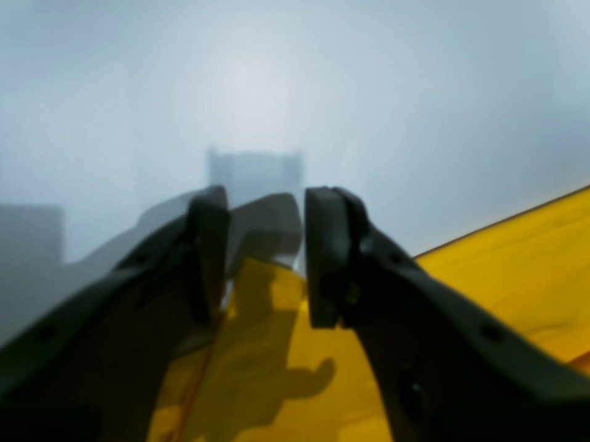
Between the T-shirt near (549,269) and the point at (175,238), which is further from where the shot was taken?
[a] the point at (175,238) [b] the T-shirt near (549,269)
b
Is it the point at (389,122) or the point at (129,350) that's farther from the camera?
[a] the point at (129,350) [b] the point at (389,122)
b
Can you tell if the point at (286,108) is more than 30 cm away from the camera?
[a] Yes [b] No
b
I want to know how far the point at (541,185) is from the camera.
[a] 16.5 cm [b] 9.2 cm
a
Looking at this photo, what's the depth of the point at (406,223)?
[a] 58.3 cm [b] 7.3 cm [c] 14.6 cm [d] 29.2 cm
c
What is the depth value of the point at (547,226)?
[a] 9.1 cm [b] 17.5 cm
b
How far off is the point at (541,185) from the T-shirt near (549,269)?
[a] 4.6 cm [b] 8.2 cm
a
